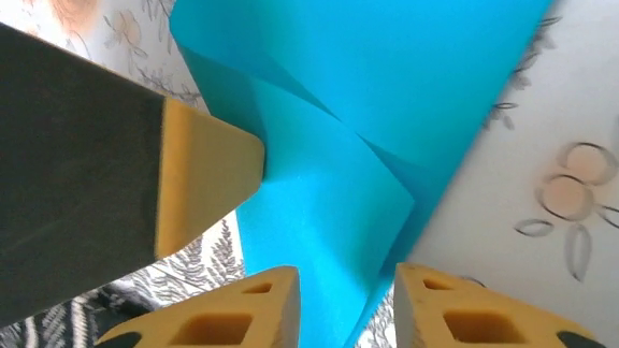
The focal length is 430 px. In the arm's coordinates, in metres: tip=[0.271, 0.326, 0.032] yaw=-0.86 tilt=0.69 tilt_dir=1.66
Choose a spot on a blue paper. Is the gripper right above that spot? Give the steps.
Blue paper: at (357, 14)
Where the gripper would land: (382, 263)
Gap right in the image: about -0.006 m
Gap up in the image: about 0.062 m
Image right, in the arm's axes = (cos(yaw), sin(yaw)) = (cos(-0.86), sin(-0.86)) = (0.652, -0.758)
Image up, in the arm's axes = (-sin(yaw), cos(yaw)) = (0.758, 0.652)
Move = gap right * image right + gap up * image up = -0.006 * (0.652, -0.758) + 0.062 * (0.758, 0.652) = (0.043, 0.045) m
Goal = tip + move = (0.271, 0.326) + (0.043, 0.045) = (0.314, 0.371) m
Length of the move = sqrt(0.043^2 + 0.045^2) = 0.062 m
Lined up (within 0.02 m)? 0.062 >= 0.02, so no
